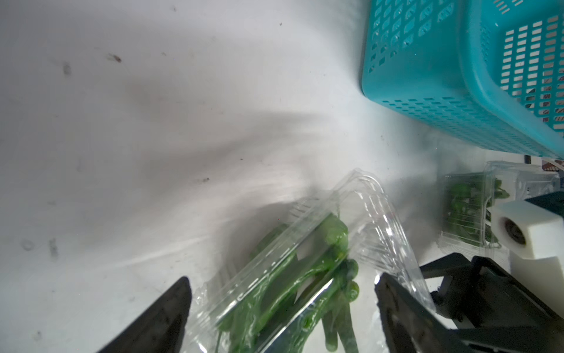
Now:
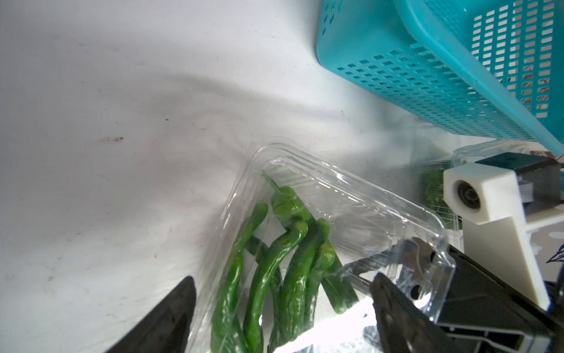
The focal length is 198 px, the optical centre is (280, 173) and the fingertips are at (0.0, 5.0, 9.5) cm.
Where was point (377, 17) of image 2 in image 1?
[436, 73]
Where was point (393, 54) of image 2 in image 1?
[444, 99]
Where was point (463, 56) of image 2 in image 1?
[517, 111]
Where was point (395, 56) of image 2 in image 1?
[445, 100]
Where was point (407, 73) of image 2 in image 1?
[453, 110]
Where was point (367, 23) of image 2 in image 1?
[424, 76]
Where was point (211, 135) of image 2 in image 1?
[276, 169]
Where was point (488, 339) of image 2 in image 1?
out of view
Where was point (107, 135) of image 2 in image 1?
[197, 177]
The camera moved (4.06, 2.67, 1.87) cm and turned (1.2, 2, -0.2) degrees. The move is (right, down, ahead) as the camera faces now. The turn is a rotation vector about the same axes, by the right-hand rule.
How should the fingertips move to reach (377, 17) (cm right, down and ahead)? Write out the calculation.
Same point in image 1: (436, 73)
Lens distortion: small
Without the rotation = (436, 73) rotated by (-1.2, -2, 0.2) degrees = (424, 81)
Shift in y = 81 - 17 = 64 px
Pixels from centre = 81 - 173 = -92 px
Depth = (focal length × move down - pixels from centre × move ahead) / shift = (198 × 2.67 - (-92) × 1.87) / 64 = (528.66 - (-172.04)) / 64 = 700.7 / 64 = 10.9 cm
Right of the camera ≈ 5.4 cm
Down from the camera ≈ -8.1 cm
Offset = (right, down, depth) - fingertips = (5.4, -8.1, 10.9) - (0.0, 5.0, 9.5) = (5.4, -13.1, 1.4) cm
Between the fingers? no
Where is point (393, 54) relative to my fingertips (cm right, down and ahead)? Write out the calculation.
Same point in image 1: (444, 99)
Lens distortion: small
Without the rotation = (444, 99) rotated by (-1.2, -2, 0.2) degrees = (432, 106)
Shift in y = 106 - 54 = 52 px
Pixels from centre = 106 - 173 = -67 px
Depth = (focal length × move down - pixels from centre × move ahead) / shift = (198 × 2.67 - (-67) × 1.87) / 52 = (528.66 - (-125.29)) / 52 = 653.95 / 52 = 12.6 cm
Right of the camera ≈ 7.2 cm
Down from the camera ≈ -7.1 cm
Offset = (right, down, depth) - fingertips = (7.2, -7.1, 12.6) - (0.0, 5.0, 9.5) = (7.2, -12.1, 3.1) cm
Between the fingers? no
